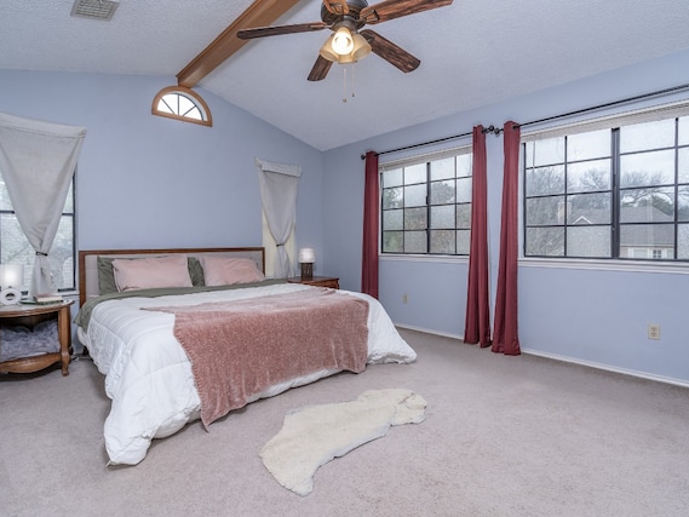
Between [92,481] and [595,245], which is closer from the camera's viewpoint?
[92,481]

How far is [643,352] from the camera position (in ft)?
9.86

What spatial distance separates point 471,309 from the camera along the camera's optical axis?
394 cm

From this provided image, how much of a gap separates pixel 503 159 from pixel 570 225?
87cm

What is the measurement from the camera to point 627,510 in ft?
5.02

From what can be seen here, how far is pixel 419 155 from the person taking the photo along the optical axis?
4487 mm

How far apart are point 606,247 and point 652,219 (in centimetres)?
38

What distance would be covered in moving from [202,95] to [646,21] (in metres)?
4.06

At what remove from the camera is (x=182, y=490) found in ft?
5.51

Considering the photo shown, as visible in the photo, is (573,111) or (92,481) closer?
(92,481)

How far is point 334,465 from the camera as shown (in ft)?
6.05

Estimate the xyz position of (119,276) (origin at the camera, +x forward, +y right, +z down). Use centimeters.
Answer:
(361, -203, 16)

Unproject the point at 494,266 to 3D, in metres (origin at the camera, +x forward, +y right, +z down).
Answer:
(3.91, 1.49, 0.08)

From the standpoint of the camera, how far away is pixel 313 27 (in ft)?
7.09

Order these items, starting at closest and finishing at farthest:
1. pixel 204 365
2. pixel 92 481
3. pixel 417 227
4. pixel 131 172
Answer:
pixel 92 481
pixel 204 365
pixel 131 172
pixel 417 227

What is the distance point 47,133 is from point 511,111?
4.20 m

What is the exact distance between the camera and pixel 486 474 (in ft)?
5.82

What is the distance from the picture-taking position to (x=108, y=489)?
66.5 inches

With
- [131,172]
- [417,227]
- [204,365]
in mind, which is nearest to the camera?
[204,365]

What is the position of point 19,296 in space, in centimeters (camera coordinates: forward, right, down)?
(314, -254, 29)

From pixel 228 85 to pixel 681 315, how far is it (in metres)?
4.59

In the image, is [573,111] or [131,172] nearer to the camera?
[573,111]

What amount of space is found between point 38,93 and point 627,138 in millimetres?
4978
